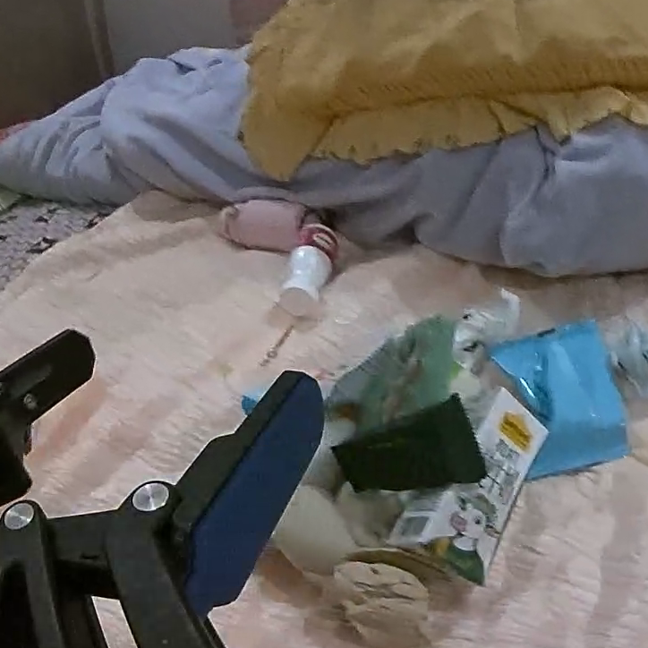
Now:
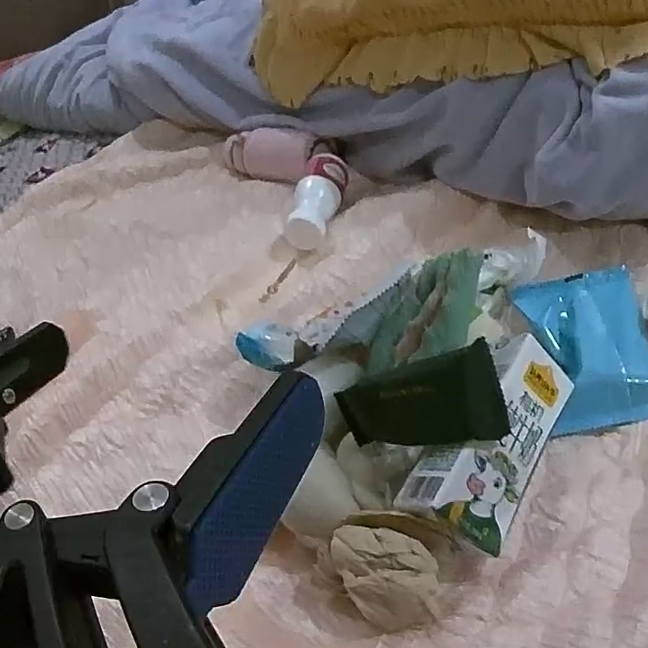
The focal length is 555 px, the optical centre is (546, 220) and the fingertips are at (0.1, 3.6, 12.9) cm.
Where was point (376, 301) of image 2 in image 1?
[365, 364]
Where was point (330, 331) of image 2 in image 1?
[326, 392]
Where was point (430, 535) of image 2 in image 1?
[421, 568]
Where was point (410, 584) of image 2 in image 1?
[403, 610]
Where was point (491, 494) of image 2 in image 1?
[473, 530]
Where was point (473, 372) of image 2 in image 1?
[450, 424]
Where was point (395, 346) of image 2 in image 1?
[382, 404]
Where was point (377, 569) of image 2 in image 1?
[374, 598]
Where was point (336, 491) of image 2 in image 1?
[336, 531]
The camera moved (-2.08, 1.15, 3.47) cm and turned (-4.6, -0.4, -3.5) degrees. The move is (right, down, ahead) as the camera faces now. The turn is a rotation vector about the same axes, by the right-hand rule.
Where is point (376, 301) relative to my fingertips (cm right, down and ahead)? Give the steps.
Same point in image 1: (365, 364)
Lens distortion: too large to triangulate
Depth ≈ 30.4 cm
Right of the camera ≈ -9.7 cm
Down from the camera ≈ 4.6 cm
Offset = (right, down, depth) − fingertips = (-9.7, 4.6, 30.4) − (0.1, 3.6, 12.9) = (-9.8, 1.0, 17.5) cm
Between the fingers? no
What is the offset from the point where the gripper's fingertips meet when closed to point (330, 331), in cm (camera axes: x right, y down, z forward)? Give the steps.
Same point in image 1: (326, 392)
Lens distortion: too large to triangulate
Depth ≈ 33.0 cm
Right of the camera ≈ -13.8 cm
Down from the camera ≈ 7.1 cm
Offset = (right, down, depth) − fingertips = (-13.8, 7.1, 33.0) − (0.1, 3.6, 12.9) = (-13.9, 3.5, 20.1) cm
Between the fingers? no
